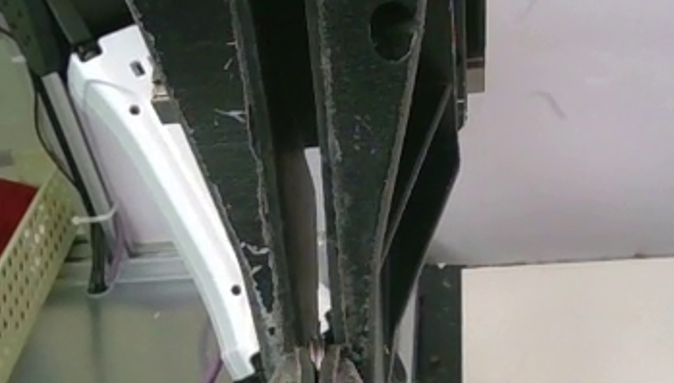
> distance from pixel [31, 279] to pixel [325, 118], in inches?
My estimate is 26 in.
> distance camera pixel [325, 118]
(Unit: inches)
Approximately 6 in.
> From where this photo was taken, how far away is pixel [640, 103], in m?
The depth is 0.69 m.
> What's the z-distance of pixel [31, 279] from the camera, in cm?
74 cm, roughly.
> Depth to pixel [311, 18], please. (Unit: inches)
Estimated at 6 in.
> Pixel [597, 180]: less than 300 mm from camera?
No.
